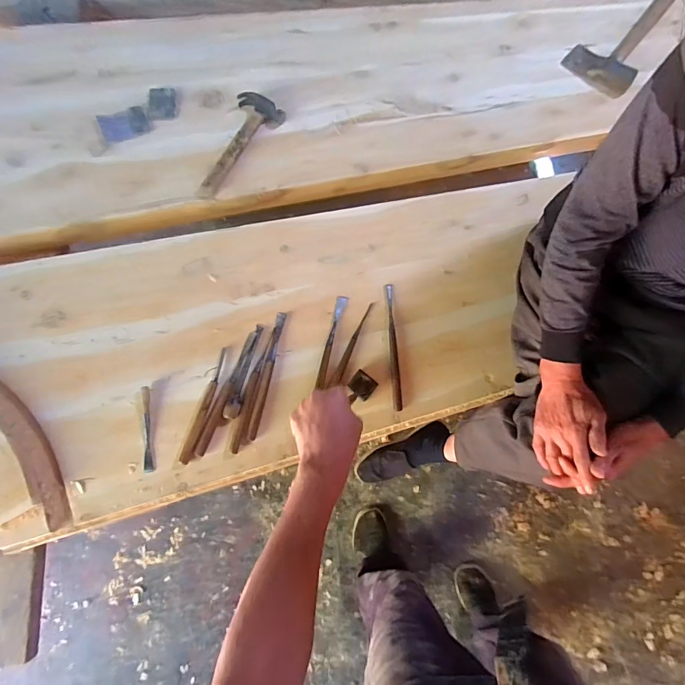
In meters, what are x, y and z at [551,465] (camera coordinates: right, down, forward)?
(0.346, 0.204, 0.693)

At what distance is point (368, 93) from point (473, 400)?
2.502 ft

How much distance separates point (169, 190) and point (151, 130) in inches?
6.77

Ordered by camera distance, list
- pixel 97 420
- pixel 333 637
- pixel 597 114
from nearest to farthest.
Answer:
pixel 97 420, pixel 597 114, pixel 333 637

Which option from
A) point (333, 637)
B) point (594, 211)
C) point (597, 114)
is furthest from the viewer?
point (333, 637)

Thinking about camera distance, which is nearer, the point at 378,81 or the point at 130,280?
the point at 130,280

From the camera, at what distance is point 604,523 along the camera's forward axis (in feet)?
4.559

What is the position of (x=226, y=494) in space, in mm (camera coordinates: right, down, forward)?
(-383, 500, 1384)

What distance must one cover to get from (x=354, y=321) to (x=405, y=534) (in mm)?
811

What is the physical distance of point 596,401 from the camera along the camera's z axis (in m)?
0.674

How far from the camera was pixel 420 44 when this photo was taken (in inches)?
40.67

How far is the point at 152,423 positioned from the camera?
812 millimetres

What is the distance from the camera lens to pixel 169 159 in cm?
93.9

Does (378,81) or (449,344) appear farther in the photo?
(378,81)

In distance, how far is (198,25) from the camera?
1054mm

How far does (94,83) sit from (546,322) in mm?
1160

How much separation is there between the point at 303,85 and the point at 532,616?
1739 millimetres

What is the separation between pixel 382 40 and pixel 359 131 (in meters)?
0.275

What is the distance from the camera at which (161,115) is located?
961 millimetres

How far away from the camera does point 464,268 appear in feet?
2.934

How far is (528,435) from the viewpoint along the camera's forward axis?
73.8 centimetres

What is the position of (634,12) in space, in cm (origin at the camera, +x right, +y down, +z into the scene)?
(74.7, -84.4, 107.4)

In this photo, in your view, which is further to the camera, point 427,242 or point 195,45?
point 195,45
